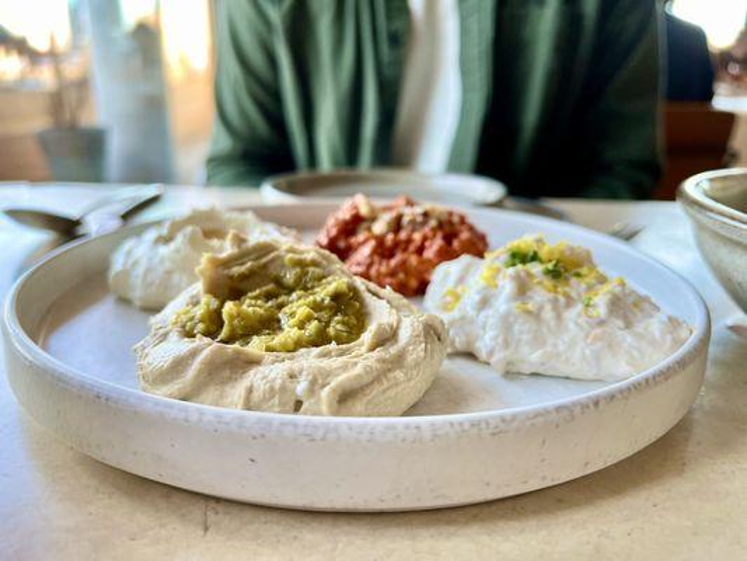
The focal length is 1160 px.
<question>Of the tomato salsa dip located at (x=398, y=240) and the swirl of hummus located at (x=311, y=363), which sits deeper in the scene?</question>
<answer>Out of the tomato salsa dip located at (x=398, y=240) and the swirl of hummus located at (x=311, y=363), the one further from the camera is the tomato salsa dip.</answer>
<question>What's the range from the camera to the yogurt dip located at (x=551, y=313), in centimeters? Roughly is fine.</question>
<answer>The camera sees the yogurt dip located at (x=551, y=313) at a depth of 42 cm.</answer>
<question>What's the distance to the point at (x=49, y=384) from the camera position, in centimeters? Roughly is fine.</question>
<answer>The camera is separated from the point at (x=49, y=384) by 36 cm.</answer>
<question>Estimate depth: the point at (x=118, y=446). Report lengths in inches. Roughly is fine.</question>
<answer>The camera is separated from the point at (x=118, y=446) by 14 in.</answer>
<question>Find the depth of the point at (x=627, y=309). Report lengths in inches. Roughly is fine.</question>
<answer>The estimated depth of the point at (x=627, y=309) from the camera is 17 in.</answer>
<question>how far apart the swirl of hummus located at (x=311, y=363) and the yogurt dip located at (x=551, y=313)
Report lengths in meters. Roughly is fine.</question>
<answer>Measured point to point, the swirl of hummus located at (x=311, y=363) and the yogurt dip located at (x=551, y=313) are 0.10 m apart.</answer>
